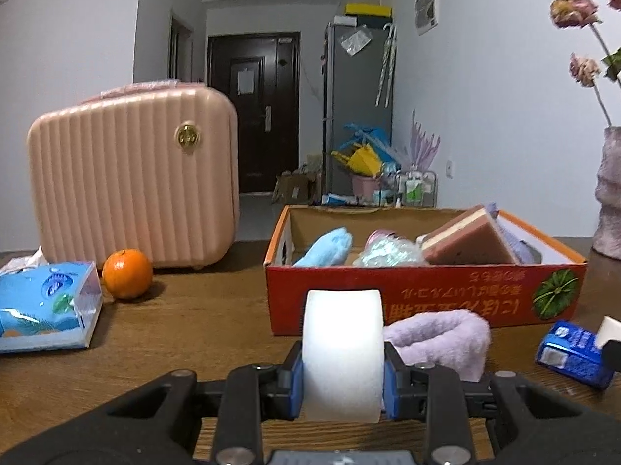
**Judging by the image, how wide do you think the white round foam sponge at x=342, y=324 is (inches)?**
1.1 in.

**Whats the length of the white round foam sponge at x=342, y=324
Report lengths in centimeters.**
5.1 cm.

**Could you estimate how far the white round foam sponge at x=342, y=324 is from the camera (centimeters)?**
13.3 cm.

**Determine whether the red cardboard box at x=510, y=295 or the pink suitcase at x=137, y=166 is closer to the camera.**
The red cardboard box.

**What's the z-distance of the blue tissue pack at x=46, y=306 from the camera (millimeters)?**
254 mm.

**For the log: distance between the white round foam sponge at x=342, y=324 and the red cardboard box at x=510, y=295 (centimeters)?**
25.3 cm.

